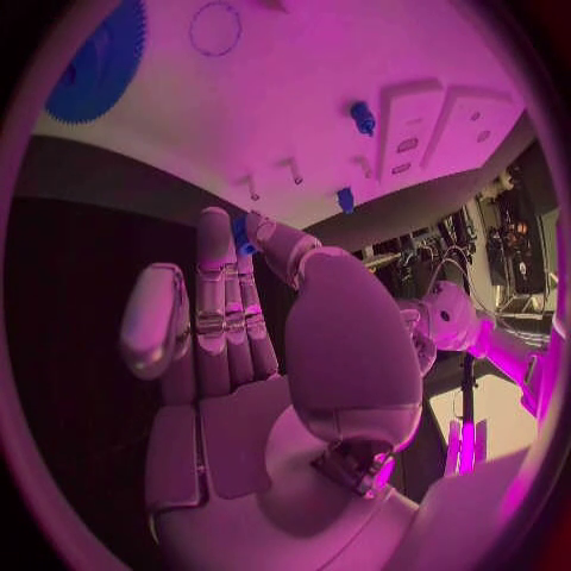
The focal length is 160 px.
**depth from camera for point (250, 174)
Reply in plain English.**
0.131m, roughly.

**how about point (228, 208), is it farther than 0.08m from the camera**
yes

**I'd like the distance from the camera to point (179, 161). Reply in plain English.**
The camera is 0.091m from point (179, 161).

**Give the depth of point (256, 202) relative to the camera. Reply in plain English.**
About 0.174m from the camera.

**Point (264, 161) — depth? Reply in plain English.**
Roughly 0.121m from the viewpoint.

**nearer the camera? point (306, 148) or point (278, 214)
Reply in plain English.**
Point (306, 148) is closer.

